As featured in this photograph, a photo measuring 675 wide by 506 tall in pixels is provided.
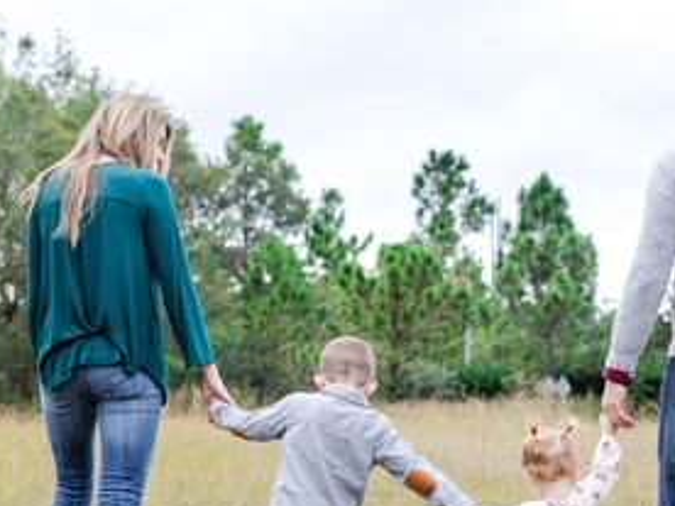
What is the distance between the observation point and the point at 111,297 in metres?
4.09

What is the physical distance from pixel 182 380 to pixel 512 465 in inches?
454

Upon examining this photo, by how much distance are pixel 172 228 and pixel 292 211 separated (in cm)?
4064

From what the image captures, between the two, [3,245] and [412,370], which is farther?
[412,370]

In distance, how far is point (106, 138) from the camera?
4288 millimetres

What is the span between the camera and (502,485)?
8345 millimetres

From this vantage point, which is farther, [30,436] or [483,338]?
[483,338]

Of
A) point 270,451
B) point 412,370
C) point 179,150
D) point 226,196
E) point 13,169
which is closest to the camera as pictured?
point 270,451

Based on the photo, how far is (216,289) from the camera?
69.5 ft

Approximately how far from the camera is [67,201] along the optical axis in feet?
13.7

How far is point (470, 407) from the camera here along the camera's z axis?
49.2 feet

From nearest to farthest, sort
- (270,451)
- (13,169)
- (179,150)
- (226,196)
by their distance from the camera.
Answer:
(270,451), (13,169), (179,150), (226,196)

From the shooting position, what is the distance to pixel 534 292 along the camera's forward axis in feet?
76.5

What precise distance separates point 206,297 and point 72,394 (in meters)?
17.0

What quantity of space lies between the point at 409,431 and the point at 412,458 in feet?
27.1

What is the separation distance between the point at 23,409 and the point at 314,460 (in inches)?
481

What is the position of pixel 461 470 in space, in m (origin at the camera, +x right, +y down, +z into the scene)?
(0.89, 1.57, 9.17)

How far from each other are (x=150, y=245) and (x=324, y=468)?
928 mm

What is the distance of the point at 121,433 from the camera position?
4.07 metres

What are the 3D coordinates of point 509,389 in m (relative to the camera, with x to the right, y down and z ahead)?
(2.83, 2.25, 20.93)

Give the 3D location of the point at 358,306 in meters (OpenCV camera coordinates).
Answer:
(0.31, 0.78, 18.58)

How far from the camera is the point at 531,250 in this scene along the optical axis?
23.4 m

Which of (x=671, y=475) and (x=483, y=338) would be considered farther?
(x=483, y=338)
